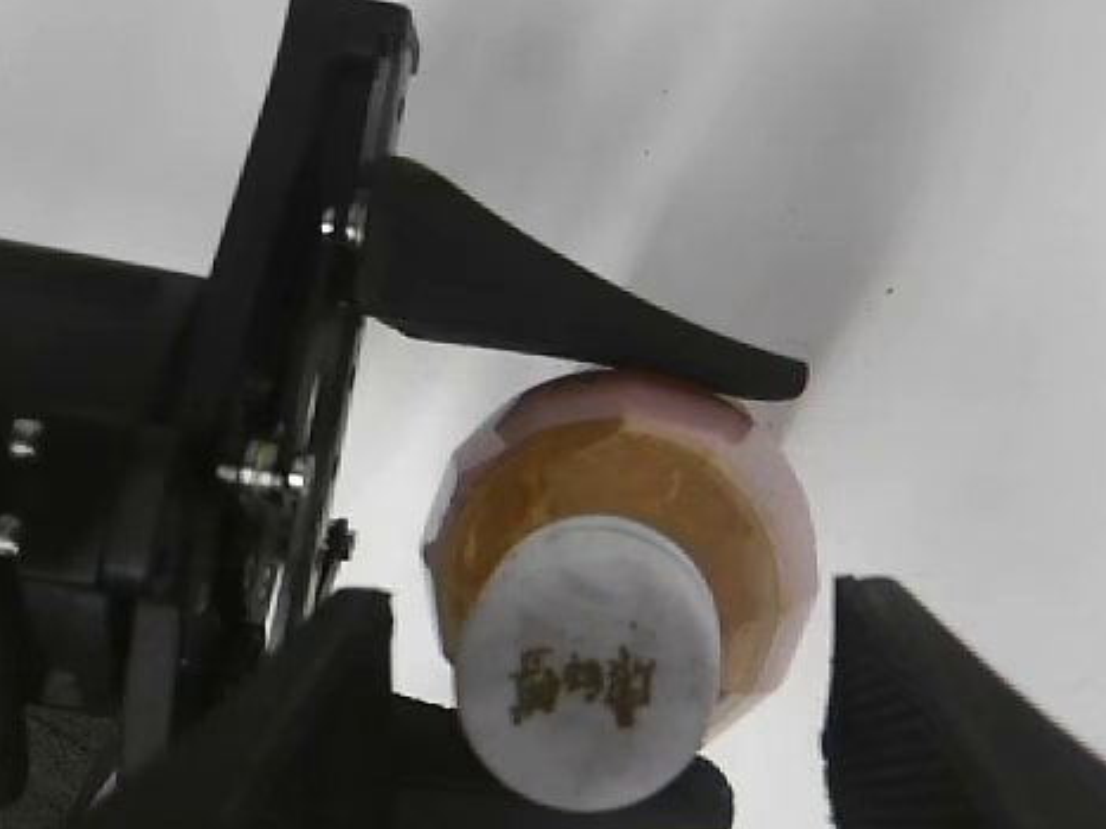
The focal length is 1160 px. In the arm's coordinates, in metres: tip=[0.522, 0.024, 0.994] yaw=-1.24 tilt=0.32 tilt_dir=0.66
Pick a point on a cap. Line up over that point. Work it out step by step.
Cap: pixel (583, 664)
Going straight down, the gripper lands at: (617, 652)
Offset right in the image ≈ -0.004 m
Offset up in the image ≈ -0.002 m
Image right, in the arm's axes = (cos(yaw), sin(yaw)) = (cos(-1.24), sin(-1.24)) = (0.325, -0.946)
Image up, in the arm's axes = (-sin(yaw), cos(yaw)) = (0.946, 0.325)
Move = offset right * image right + offset up * image up = -0.004 * (0.325, -0.946) + (-0.002) * (0.946, 0.325) = (-0.003, 0.003) m
Goal = tip + move = (0.522, 0.024) + (-0.003, 0.003) = (0.519, 0.027) m
Distance to move = sqrt((-0.003)^2 + 0.003^2) = 0.004 m
Lined up before moving (within 0.02 m)? 0.004 < 0.02, so yes
